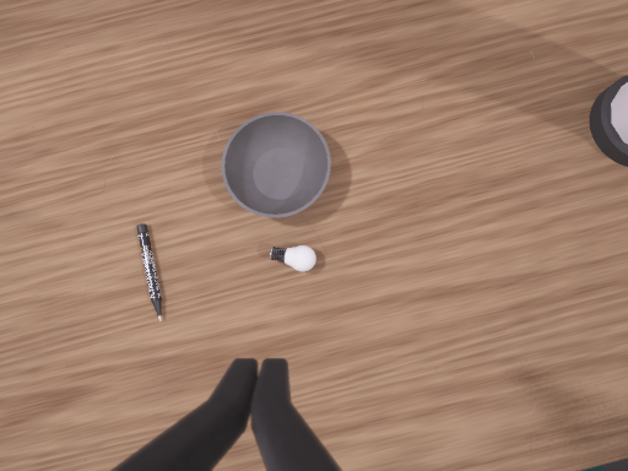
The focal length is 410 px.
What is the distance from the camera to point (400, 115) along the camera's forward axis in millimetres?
404

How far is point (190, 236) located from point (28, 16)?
301mm

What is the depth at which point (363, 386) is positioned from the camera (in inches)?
14.44

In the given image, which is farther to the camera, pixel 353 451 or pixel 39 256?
pixel 39 256

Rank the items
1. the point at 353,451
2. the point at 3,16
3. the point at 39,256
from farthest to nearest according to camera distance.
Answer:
the point at 3,16
the point at 39,256
the point at 353,451

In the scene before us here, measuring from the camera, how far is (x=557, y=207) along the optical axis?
1.264 ft

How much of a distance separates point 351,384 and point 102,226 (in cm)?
28.1

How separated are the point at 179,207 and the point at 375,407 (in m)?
0.26

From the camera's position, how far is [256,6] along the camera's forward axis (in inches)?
16.83

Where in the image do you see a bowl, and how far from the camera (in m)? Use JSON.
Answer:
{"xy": [276, 164], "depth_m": 0.397}

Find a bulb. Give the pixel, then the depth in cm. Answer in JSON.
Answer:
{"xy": [294, 256], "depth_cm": 36.4}

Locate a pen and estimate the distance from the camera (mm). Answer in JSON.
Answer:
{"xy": [150, 269], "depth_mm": 380}

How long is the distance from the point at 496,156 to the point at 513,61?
3.98 inches

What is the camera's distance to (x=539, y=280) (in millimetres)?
376

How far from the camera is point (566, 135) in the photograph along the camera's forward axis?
39.5 centimetres

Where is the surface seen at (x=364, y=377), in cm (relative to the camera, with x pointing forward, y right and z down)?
(36.8, 4.6, 12.8)

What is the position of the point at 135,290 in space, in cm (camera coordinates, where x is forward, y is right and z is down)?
(38.7, -16.9, 5.2)

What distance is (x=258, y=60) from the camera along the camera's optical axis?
41.8cm

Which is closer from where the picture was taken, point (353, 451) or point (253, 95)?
point (353, 451)

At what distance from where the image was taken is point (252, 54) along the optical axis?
41.9 centimetres
